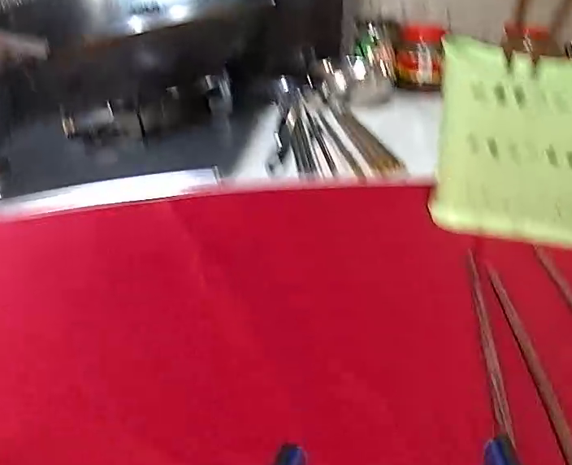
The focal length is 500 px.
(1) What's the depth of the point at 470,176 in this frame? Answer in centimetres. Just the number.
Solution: 34.8
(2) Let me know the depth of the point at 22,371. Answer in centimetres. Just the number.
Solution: 27.0
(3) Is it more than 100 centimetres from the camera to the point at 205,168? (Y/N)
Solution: N
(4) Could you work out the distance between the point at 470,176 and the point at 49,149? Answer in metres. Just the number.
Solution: 0.576
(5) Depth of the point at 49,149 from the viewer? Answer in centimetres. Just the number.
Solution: 66.1
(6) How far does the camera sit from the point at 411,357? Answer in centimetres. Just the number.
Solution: 24.8
